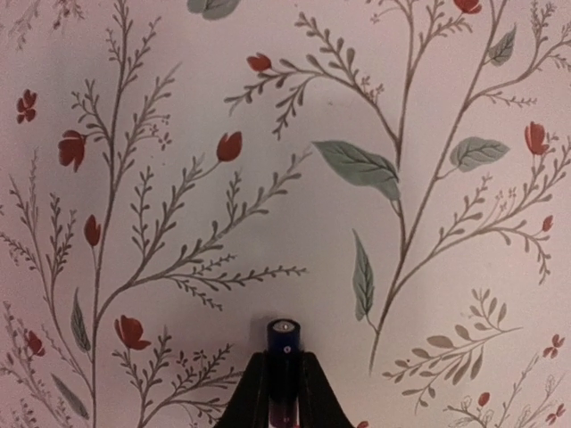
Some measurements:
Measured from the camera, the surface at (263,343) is 10 cm away.
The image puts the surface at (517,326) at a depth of 9 cm.
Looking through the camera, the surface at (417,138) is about 8 cm away.
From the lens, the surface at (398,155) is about 8 cm away.
